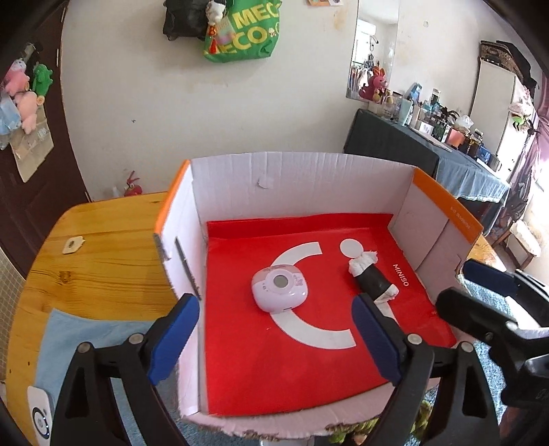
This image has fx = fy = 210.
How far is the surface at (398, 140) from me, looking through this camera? 78.2 cm
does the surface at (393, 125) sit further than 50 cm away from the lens Yep
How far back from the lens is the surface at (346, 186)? 23.9 cm
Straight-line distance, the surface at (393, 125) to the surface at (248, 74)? 77.1 cm
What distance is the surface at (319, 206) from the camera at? 25.2 cm
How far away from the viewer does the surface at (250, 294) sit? 20.6 cm
